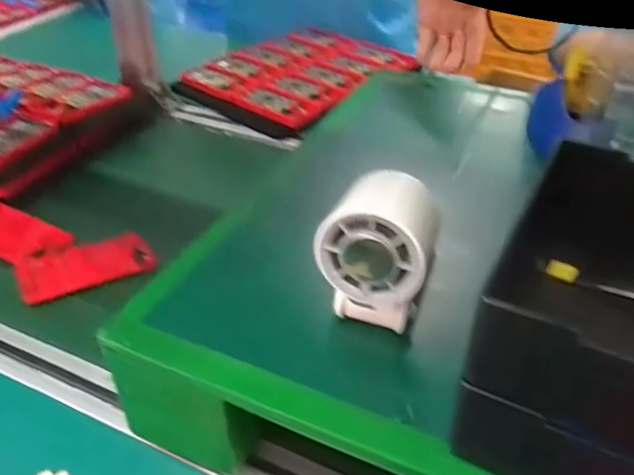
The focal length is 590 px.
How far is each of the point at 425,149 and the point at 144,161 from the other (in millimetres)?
464

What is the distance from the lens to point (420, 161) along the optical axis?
59.5cm

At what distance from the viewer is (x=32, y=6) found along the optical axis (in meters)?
1.138

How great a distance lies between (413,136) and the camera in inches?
23.99

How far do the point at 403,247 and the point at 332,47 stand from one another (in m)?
0.764

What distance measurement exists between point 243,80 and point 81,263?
16.43 inches

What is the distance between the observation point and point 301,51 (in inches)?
38.83

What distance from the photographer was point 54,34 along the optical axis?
1.194 metres

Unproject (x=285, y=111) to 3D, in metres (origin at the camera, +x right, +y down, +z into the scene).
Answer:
(-0.043, -0.172, 0.807)

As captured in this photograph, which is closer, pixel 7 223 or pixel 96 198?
pixel 7 223

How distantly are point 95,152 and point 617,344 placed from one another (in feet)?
2.174

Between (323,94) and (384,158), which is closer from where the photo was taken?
(384,158)

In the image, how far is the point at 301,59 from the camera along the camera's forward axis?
96.4 centimetres

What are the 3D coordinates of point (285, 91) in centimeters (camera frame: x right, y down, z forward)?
(-4.6, -20.9, 84.8)

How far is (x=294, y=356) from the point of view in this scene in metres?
0.432

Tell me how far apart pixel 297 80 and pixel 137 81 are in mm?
230

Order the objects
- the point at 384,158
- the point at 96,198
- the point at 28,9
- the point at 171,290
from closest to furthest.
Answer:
the point at 171,290 → the point at 384,158 → the point at 96,198 → the point at 28,9

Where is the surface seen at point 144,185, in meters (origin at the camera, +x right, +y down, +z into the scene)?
(-0.276, -0.084, 0.942)

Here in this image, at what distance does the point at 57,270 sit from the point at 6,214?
0.120 metres

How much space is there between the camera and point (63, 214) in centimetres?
97.8

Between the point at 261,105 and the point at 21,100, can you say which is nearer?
the point at 21,100

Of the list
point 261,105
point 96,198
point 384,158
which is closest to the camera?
point 384,158

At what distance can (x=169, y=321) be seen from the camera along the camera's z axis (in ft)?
1.293
